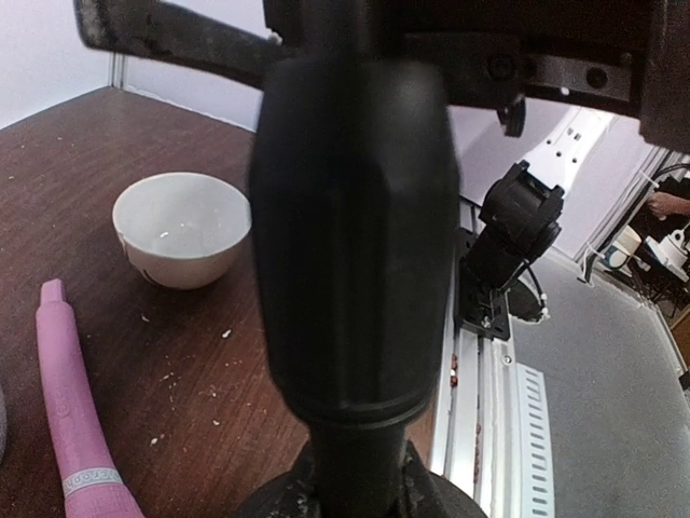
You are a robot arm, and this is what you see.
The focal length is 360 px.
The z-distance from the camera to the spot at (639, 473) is 28.0 cm.
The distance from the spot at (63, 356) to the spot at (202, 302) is 12.7 cm.
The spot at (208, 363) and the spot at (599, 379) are 44.8 cm apart.
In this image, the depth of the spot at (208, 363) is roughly 25.0 cm.
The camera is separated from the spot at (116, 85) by 58.9 cm.
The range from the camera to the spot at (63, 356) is 17.9 cm.
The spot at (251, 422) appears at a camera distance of 22.9 cm.
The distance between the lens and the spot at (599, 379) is 37.9 cm.
